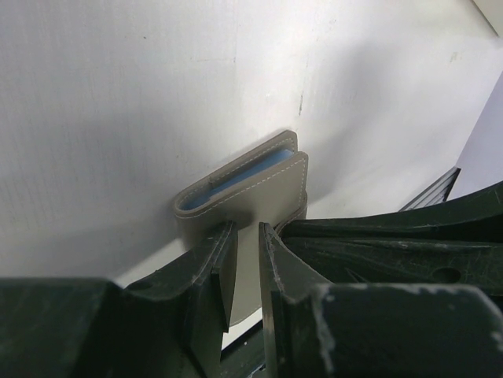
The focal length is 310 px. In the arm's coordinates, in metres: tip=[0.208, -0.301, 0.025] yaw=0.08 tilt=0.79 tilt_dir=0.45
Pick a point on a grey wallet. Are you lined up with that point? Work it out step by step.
Grey wallet: at (261, 187)
Going straight down, the gripper lands at: (238, 220)
Offset right in the picture: about 0.013 m
Offset up in the picture: about 0.015 m
Picture right, in the arm's axes = (cos(yaw), sin(yaw)) = (cos(0.08), sin(0.08)) = (0.997, 0.080)
Picture up, in the arm's axes = (-sin(yaw), cos(yaw)) = (-0.080, 0.997)
Move = offset right * picture right + offset up * picture up = 0.013 * (0.997, 0.080) + 0.015 * (-0.080, 0.997) = (0.012, 0.016) m
New position = tip + move = (0.208, -0.301) + (0.012, 0.016) = (0.220, -0.285) m
Length of the move = sqrt(0.012^2 + 0.016^2) = 0.02000 m
Lined up (within 0.02 m)? 0.02000 >= 0.02, so no
